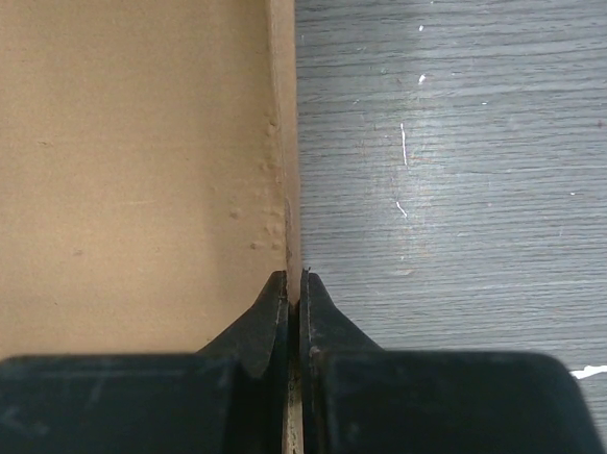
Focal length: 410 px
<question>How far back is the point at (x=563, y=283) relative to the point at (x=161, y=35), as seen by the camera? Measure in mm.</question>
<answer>41 mm</answer>
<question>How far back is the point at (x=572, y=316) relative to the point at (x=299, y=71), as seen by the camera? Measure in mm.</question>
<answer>39 mm</answer>
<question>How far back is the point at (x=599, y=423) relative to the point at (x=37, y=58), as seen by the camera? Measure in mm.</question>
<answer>67 mm</answer>
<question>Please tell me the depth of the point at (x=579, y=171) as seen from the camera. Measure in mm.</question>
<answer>168 mm</answer>
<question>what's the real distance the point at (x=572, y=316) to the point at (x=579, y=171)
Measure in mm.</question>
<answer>70 mm</answer>
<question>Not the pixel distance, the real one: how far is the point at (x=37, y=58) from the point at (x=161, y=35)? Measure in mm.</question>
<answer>47 mm</answer>
